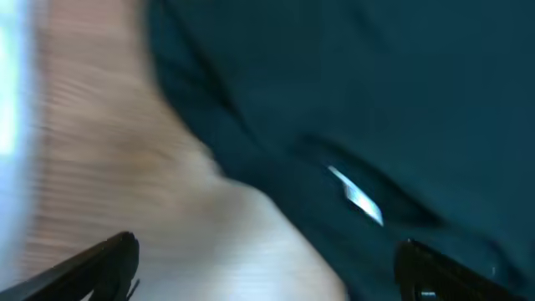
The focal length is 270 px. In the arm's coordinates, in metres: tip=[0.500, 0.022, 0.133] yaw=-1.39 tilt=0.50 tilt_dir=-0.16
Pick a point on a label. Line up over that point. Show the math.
Label: pixel (355, 196)
Going straight down, the gripper lands at: (237, 193)
Error right in the picture: about 0.108 m
Error up in the picture: about -0.005 m
Picture right, in the arm's axes = (cos(yaw), sin(yaw)) = (cos(-1.39), sin(-1.39)) = (0.180, -0.984)
Picture up, in the arm's axes = (-sin(yaw), cos(yaw)) = (0.984, 0.180)
Move = error right * picture right + error up * picture up = 0.108 * (0.180, -0.984) + (-0.005) * (0.984, 0.180) = (0.015, -0.107) m
Goal = tip + move = (0.500, 0.022) + (0.015, -0.107) = (0.515, -0.085) m
Length of the move = sqrt(0.015^2 + (-0.107)^2) = 0.108 m
Lined up before moving (within 0.02 m)? 0.108 >= 0.02, so no
